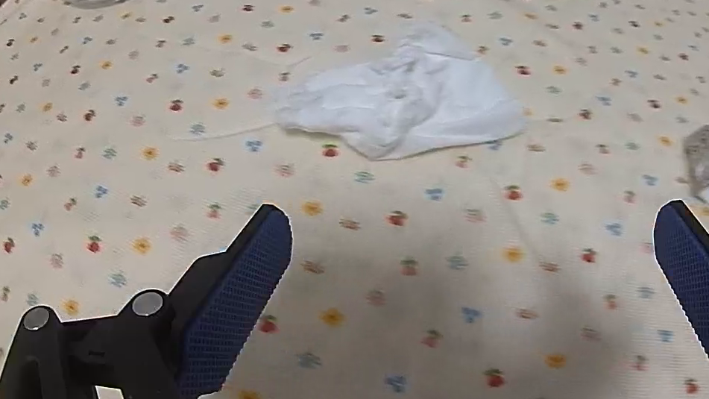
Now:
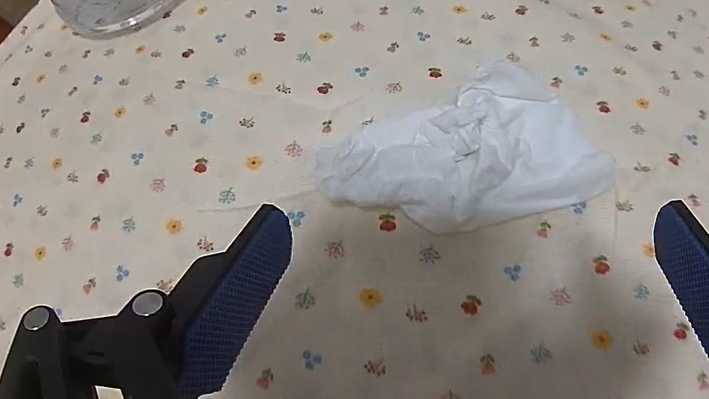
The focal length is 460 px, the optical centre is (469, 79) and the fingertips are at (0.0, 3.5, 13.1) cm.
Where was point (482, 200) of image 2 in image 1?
[409, 131]
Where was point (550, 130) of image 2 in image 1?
[471, 81]
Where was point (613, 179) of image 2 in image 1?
[526, 125]
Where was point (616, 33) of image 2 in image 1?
[541, 14]
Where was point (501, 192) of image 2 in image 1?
[426, 127]
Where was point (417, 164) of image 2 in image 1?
[355, 97]
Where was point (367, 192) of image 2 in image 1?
[313, 119]
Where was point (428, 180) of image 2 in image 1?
[363, 109]
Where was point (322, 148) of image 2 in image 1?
[279, 90]
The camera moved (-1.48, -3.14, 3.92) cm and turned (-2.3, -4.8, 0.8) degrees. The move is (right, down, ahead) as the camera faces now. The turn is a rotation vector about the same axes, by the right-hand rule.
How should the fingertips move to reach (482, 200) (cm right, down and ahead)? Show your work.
In image 1: (409, 131)
Lens distortion: small
Without the rotation = (409, 131) rotated by (2.3, 4.8, -0.8) degrees = (449, 113)
Parallax in y = 113 - 200 = -87 px
Pixels from centre = 113 - 79 = 34 px
Depth = (focal length * move down - pixels from centre * move ahead) / parallax = (460 * (-3.14) - 34 * 3.92) / (-87) = (-1444.4 - 133.28) / (-87) = -1577.68 / (-87) = 18.1 cm
Right of the camera: about 0.5 cm
Down from the camera: about 4.9 cm
Offset = (right, down, depth) - fingertips = (0.5, 4.9, 18.1) - (0.0, 3.5, 13.1) = (0.5, 1.4, 5.0) cm
Would the fingertips close on that exact spot? no
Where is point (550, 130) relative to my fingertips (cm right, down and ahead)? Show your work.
In image 1: (471, 81)
Lens distortion: small
Without the rotation = (471, 81) rotated by (2.3, 4.8, -0.8) degrees = (510, 62)
Parallax in y = 62 - 130 = -68 px
Pixels from centre = 62 - 79 = -17 px
Depth = (focal length * move down - pixels from centre * move ahead) / parallax = (460 * (-3.14) - (-17) * 3.92) / (-68) = (-1444.4 - (-66.64)) / (-68) = -1377.76 / (-68) = 20.3 cm
Right of the camera = (x - centre x) * depth / focal length = (550 - 469) * 20.3 / 460 = 3.6 cm
Down from the camera = (y - centre y) * depth / focal length = (130 - 79) * 20.3 / 460 = 2.3 cm
Offset = (right, down, depth) - fingertips = (3.6, 2.3, 20.3) - (0.0, 3.5, 13.1) = (3.6, -1.2, 7.2) cm
Would the fingertips close on that exact spot? no
